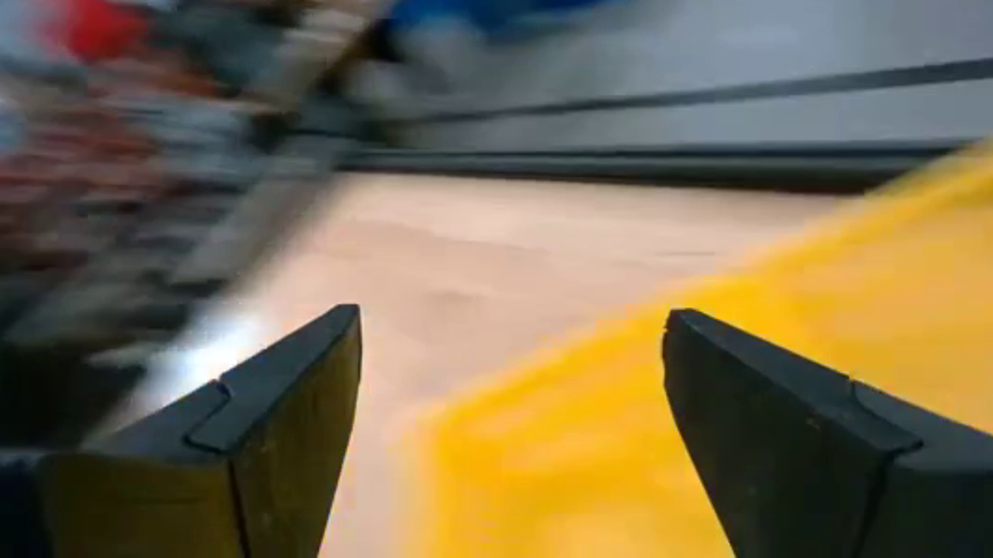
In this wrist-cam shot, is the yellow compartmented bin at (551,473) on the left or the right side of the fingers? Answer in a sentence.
For alignment with the yellow compartmented bin at (551,473), the direction of travel is right.
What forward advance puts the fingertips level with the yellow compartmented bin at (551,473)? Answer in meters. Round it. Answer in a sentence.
The approach depth from the fingertips to the yellow compartmented bin at (551,473) is about 0.13 meters.
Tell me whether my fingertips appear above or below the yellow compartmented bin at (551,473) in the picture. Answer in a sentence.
In the picture, the fingertips are above the yellow compartmented bin at (551,473).
